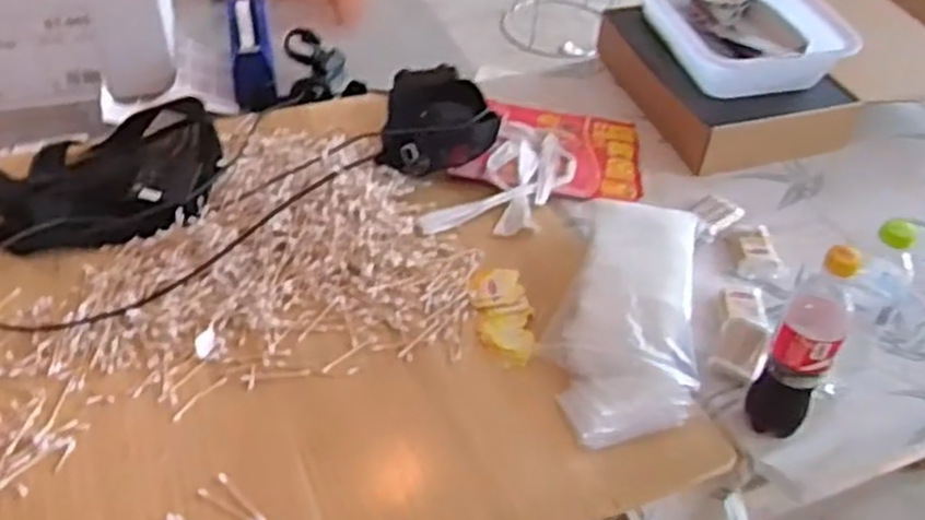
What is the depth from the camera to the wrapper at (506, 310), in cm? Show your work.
Edges: (497, 268), (515, 363)
Actual size across the line of sight: about 11.7 cm
Size in pixels = sqrt((515 - 497)^2 + (363 - 268)^2) = 97 px
Focal length: about 830 px
Depth = focal length * actual size / size in pixels = 830 * 11.7 / 97 = 100.1 cm
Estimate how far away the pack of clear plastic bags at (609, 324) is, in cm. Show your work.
Edges: (614, 200), (617, 444)
Actual size across the line of sight: about 28.7 cm
Size in pixels = sqrt((617 - 614)^2 + (444 - 200)^2) = 244 px
Depth = focal length * actual size / size in pixels = 830 * 28.7 / 244 = 97.6 cm
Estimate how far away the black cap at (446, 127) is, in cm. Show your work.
Edges: (386, 120), (501, 120)
Actual size across the line of sight: about 16.5 cm
Size in pixels = 501 - 386 = 115 px
Depth = focal length * actual size / size in pixels = 830 * 16.5 / 115 = 119.1 cm
